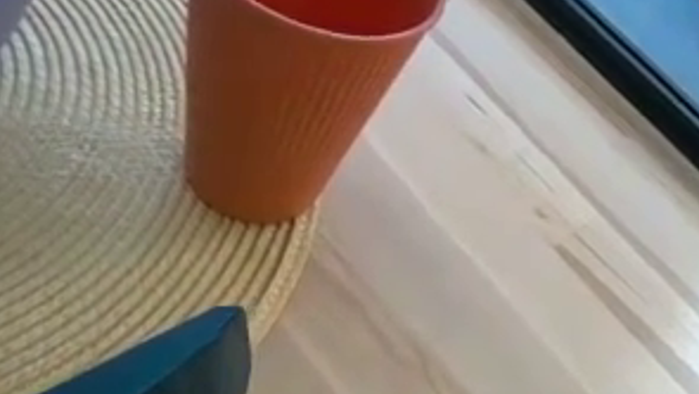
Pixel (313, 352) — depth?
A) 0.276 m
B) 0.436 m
A
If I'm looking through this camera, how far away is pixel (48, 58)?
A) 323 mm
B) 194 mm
A
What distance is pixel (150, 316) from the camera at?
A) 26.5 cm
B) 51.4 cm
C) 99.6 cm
A
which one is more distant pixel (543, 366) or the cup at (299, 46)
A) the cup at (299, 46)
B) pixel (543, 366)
B
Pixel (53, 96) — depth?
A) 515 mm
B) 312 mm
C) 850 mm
B
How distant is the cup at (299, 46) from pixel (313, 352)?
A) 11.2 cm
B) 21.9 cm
A
